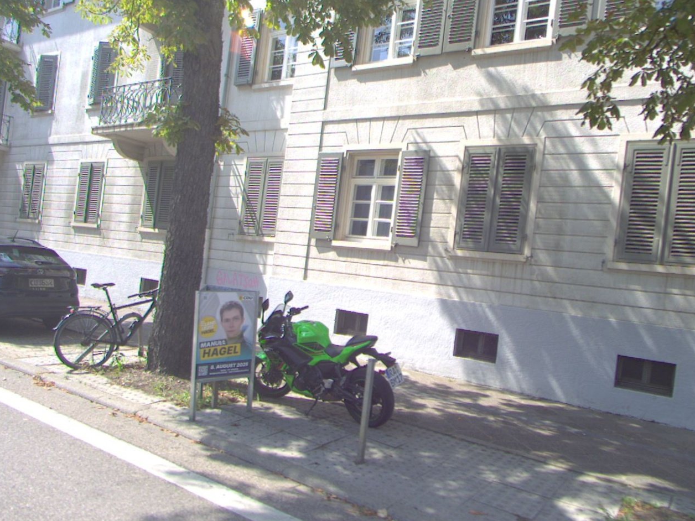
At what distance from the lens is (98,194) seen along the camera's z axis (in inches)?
639

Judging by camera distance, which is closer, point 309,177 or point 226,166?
point 309,177

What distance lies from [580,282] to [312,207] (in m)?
5.47

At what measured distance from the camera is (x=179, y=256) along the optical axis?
6792 millimetres

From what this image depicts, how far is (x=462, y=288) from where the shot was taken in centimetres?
909

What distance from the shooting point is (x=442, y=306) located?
9.18 metres

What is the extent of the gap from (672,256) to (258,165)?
8.66m

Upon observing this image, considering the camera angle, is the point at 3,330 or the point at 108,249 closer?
the point at 3,330

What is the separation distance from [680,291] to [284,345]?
5.41m

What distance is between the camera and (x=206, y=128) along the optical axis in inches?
272

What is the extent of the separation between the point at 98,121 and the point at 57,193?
107 inches

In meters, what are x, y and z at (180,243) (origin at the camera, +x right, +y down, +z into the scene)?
(-2.00, -0.19, 6.80)

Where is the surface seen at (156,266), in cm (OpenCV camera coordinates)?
(-483, 16, 1435)

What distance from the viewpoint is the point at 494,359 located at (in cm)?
875

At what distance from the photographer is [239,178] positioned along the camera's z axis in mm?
12911

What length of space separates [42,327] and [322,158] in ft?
19.6

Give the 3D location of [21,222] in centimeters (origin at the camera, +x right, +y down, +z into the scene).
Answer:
(-1053, -114, 1871)

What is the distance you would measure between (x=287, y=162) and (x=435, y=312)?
4.65 m

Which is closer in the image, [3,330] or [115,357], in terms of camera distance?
[115,357]

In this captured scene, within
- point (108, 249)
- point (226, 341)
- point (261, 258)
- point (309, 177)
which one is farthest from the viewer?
point (108, 249)

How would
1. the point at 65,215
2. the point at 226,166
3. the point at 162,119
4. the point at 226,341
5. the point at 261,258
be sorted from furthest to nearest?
the point at 65,215 → the point at 226,166 → the point at 261,258 → the point at 162,119 → the point at 226,341

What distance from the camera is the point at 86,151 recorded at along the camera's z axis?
16842mm

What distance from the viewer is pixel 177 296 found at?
6783 mm
